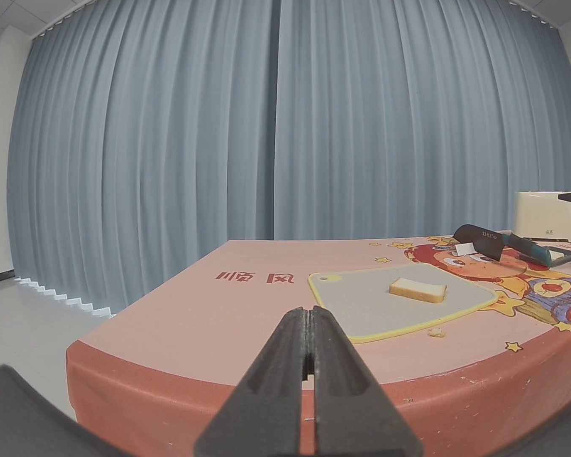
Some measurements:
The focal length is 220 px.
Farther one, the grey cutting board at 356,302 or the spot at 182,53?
the spot at 182,53
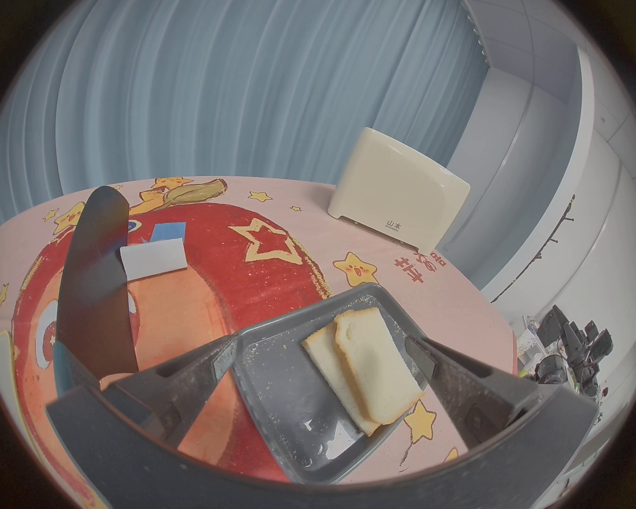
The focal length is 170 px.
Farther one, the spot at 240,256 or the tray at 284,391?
the spot at 240,256
